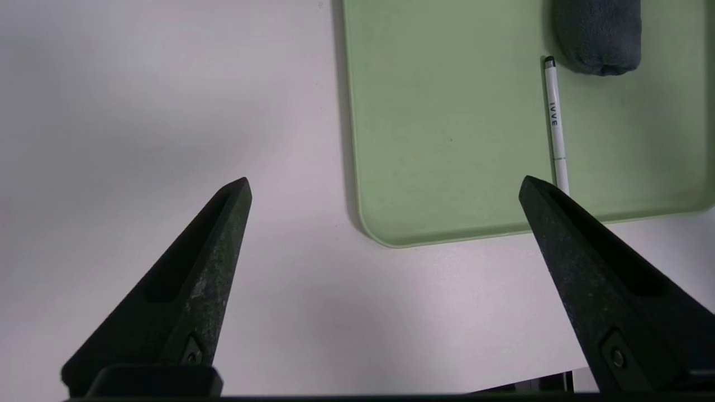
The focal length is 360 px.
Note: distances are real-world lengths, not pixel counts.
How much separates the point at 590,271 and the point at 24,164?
13.10 inches

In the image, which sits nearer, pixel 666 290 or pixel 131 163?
pixel 666 290

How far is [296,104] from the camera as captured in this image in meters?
0.285

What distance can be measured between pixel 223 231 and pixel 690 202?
0.463m

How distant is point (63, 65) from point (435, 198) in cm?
29.7

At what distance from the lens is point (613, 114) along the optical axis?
1.121 ft

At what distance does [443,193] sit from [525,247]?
0.097 m

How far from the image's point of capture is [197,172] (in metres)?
0.272

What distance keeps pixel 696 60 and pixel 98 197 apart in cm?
55.7

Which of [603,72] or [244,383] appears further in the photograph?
[603,72]

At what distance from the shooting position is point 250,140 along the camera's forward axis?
0.917 feet

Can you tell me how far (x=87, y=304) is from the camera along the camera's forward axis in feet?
0.853

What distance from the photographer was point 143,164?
0.868 ft

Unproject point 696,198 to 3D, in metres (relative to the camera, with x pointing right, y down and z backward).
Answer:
(0.351, 0.000, -0.365)

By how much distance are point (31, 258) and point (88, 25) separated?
17.1 cm

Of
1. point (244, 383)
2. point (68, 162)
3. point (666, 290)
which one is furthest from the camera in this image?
point (244, 383)

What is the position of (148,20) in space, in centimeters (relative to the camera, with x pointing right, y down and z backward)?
(-15.1, -13.1, -26.2)

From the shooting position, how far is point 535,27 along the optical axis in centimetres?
32.3

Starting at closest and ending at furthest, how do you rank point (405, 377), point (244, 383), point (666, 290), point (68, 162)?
point (666, 290), point (68, 162), point (244, 383), point (405, 377)

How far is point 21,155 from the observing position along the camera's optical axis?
0.249 metres

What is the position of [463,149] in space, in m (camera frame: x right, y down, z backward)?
(0.096, -0.042, -0.314)

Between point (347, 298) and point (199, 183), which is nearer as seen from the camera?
point (199, 183)

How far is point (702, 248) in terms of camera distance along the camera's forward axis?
1.216 ft
